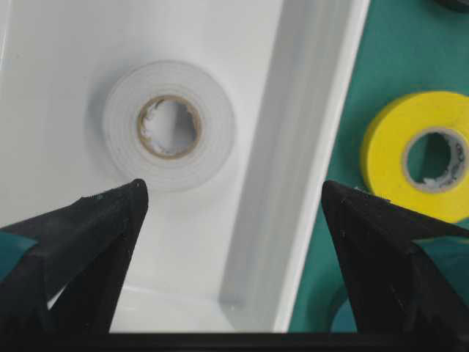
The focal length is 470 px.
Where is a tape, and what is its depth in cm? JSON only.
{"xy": [170, 127], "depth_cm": 27.4}
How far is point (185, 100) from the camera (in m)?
0.25
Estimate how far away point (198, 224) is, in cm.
28.8
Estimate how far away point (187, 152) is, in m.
0.26
